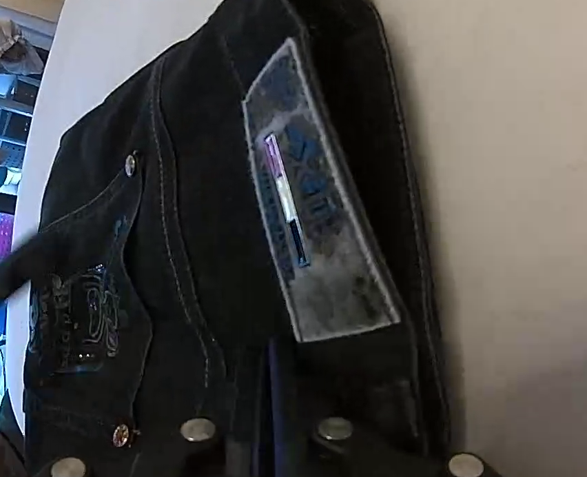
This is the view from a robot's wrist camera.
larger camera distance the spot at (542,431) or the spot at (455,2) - the spot at (455,2)
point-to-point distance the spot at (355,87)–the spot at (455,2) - 5.9 centimeters
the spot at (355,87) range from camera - 12.0 centimeters
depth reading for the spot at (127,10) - 35.0 centimeters
